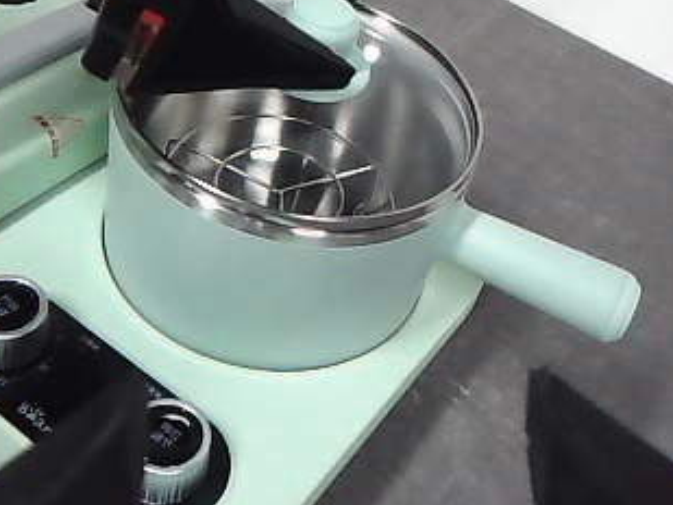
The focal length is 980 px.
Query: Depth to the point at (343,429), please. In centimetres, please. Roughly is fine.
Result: around 41cm
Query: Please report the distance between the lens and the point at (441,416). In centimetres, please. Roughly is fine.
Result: around 49cm
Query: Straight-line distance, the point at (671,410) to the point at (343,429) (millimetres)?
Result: around 212mm
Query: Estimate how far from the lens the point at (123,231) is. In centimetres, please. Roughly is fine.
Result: around 41cm
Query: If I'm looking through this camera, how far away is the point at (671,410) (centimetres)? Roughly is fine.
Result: around 53cm
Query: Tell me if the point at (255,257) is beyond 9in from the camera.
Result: yes
